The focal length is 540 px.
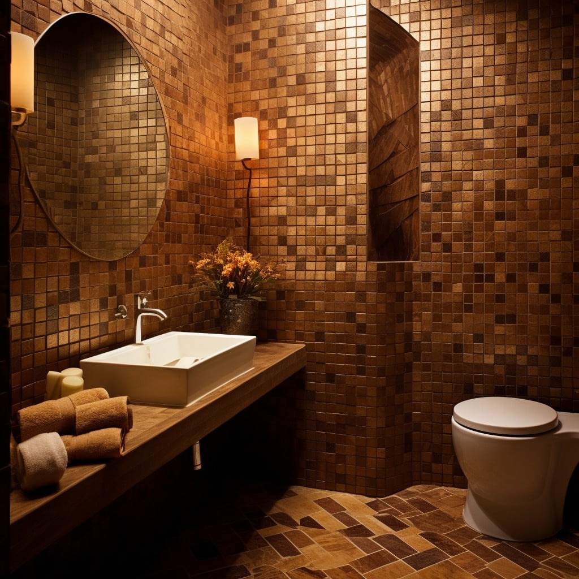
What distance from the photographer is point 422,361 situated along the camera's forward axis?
2.81m

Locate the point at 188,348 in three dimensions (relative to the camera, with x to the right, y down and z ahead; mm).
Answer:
(-434, 253, 2309)

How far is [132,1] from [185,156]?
66cm

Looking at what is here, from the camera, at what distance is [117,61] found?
2.04 meters

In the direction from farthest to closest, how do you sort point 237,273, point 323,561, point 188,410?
1. point 237,273
2. point 323,561
3. point 188,410

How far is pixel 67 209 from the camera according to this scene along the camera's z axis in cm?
179

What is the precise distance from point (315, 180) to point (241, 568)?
181 cm

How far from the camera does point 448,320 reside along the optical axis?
2771 millimetres

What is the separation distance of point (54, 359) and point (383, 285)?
157cm

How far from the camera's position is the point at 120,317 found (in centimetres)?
210

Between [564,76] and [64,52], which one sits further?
[564,76]

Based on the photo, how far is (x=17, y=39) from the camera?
148 centimetres

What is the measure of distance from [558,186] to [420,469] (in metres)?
1.59

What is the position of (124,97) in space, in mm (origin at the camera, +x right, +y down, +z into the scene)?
(-638, -741, 2084)

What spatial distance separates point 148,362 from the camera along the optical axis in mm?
2102

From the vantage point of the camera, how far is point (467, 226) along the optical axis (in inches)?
107

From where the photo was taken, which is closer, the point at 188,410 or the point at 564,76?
the point at 188,410

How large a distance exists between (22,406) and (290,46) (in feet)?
7.03

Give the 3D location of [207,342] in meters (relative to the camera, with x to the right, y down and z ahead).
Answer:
(-0.35, 0.23, 2.28)

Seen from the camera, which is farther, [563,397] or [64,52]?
[563,397]

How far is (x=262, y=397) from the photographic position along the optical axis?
2.93 meters

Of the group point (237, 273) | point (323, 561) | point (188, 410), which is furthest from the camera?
point (237, 273)

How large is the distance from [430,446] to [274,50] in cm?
223
